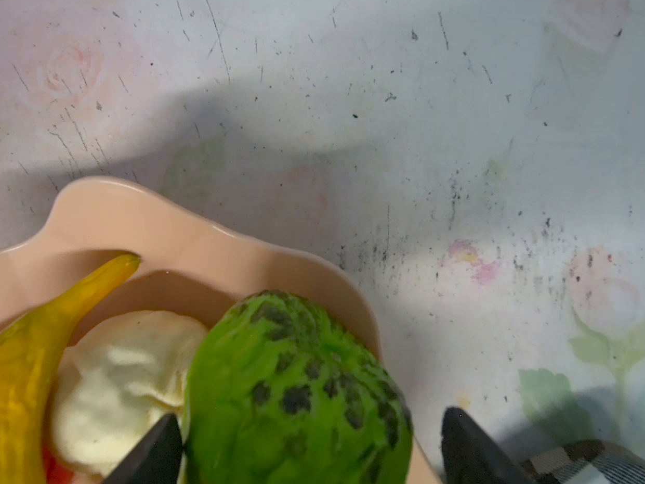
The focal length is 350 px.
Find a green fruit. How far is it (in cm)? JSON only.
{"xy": [301, 431], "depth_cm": 7.5}
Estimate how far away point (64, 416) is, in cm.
12.0
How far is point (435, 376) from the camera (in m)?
0.188
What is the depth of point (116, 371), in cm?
12.6
